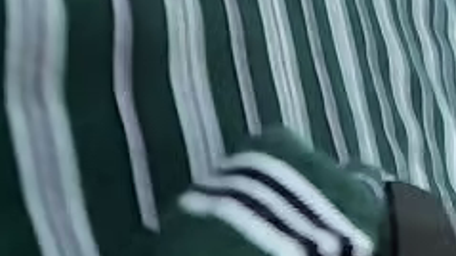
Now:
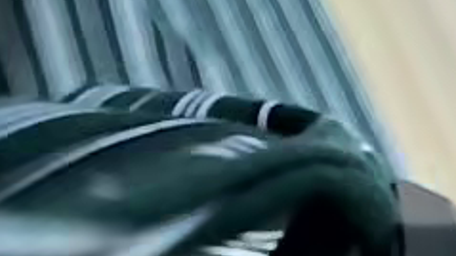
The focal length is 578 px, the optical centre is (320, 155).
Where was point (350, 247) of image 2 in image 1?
on the gripper
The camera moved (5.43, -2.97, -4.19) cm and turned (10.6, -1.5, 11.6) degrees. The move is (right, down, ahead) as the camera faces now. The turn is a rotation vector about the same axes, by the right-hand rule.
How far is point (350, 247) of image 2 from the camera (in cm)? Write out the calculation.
Match in image 1: it moves with the camera, so can't triangulate
Depth by eye ≈ 7.4 cm
